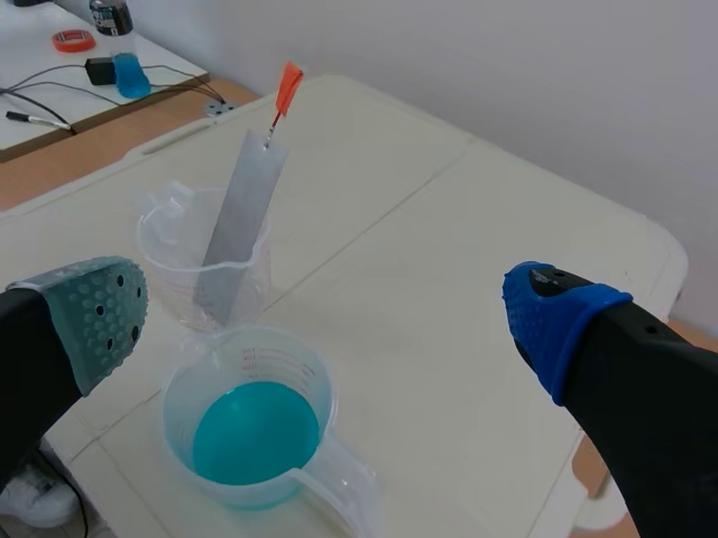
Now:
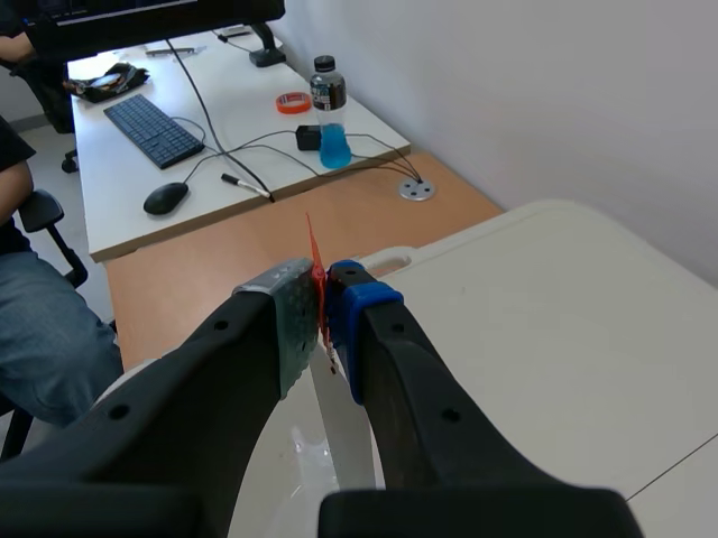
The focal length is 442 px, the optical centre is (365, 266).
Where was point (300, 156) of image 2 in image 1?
[95, 89]
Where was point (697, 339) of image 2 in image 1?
[416, 141]
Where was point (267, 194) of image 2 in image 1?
[67, 126]
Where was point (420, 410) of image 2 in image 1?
on the gripper
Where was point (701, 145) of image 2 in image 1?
[414, 28]
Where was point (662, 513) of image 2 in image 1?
[396, 223]
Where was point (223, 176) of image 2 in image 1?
[9, 114]
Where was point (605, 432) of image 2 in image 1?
[363, 194]
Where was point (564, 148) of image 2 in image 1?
[332, 49]
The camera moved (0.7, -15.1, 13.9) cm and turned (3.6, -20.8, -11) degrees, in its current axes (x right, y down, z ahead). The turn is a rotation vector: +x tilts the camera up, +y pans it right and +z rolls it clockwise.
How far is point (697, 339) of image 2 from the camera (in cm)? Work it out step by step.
Same point in image 1: (416, 141)
Lens distortion: small
Without the rotation = (416, 141) rotated by (-3.6, 20.8, 11) degrees = (615, 187)
Shift in y = 187 - 339 = -152 px
Pixels from centre = 187 - 266 = -79 px
Depth = (focal length · move down - pixels from centre · move ahead) / shift = (442 · (-15.1) - (-79) · 13.9) / (-152) = (-6674.2 - (-1098.1)) / (-152) = -5576.1 / (-152) = 36.7 cm
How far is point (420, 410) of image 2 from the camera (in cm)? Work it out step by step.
Same point in image 1: it moves with the camera, so can't triangulate
Depth ≈ 6.7 cm
